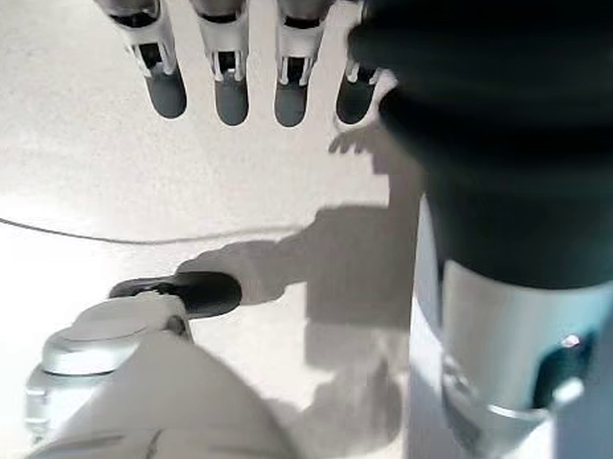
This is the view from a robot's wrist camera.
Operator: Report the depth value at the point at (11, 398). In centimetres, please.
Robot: 52 centimetres
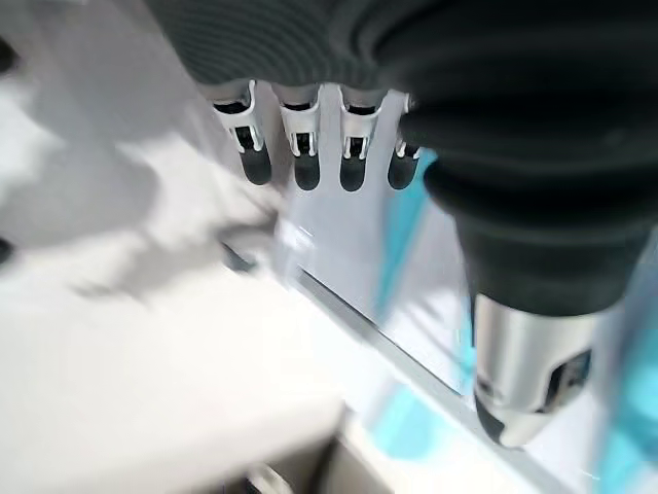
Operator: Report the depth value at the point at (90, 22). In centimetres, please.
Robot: 46 centimetres
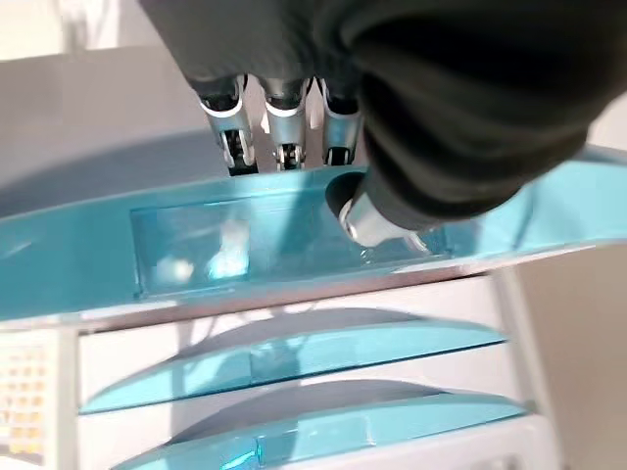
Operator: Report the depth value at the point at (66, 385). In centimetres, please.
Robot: 28 centimetres
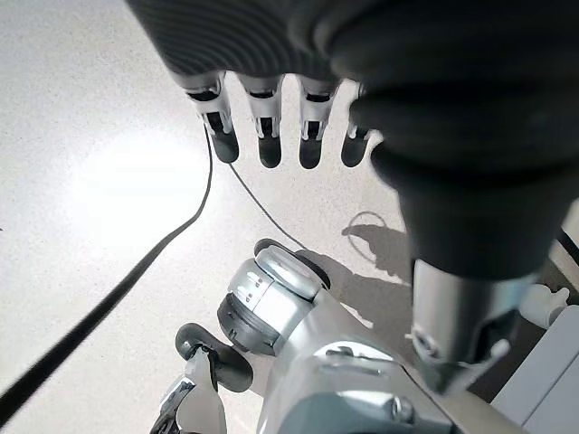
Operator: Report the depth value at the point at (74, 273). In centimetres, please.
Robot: 59 centimetres
